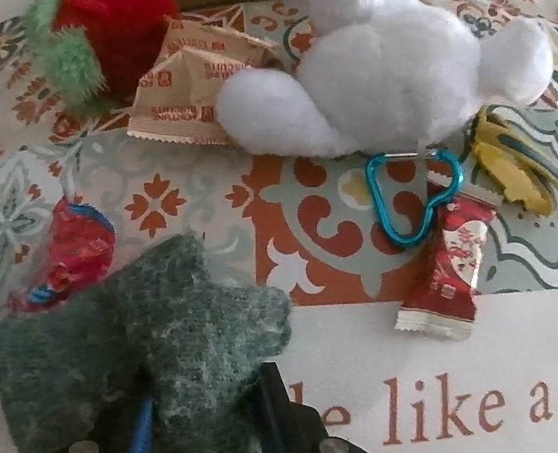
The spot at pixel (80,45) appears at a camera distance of 6.3 inches.
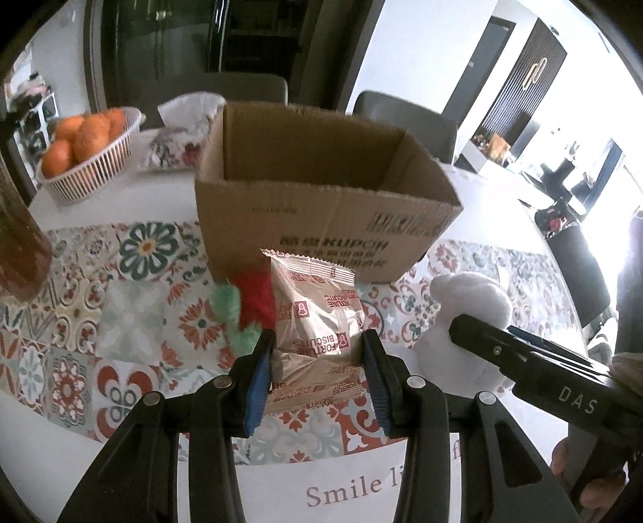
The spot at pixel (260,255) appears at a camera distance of 8.7 inches.
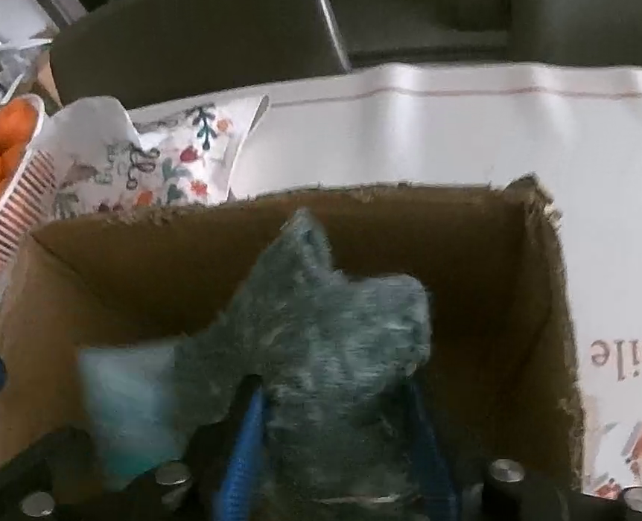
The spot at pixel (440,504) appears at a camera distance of 2.8 inches.
